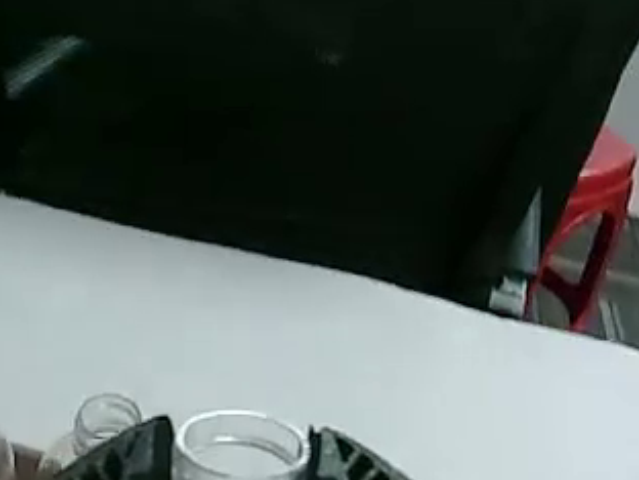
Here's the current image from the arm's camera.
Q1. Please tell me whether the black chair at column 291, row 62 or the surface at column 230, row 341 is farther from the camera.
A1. black chair at column 291, row 62

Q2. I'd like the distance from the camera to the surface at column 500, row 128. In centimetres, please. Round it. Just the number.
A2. 63

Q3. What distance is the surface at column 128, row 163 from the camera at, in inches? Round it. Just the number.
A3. 30

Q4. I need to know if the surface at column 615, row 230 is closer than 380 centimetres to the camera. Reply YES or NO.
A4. YES.

